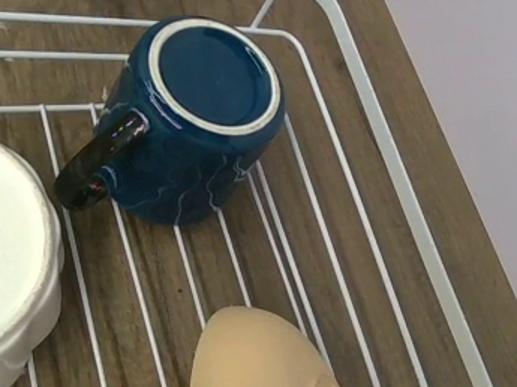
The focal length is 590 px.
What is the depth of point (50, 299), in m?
0.256
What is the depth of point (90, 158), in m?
0.273
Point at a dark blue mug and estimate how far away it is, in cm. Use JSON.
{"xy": [194, 111], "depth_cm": 27.3}
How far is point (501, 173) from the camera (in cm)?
48.6
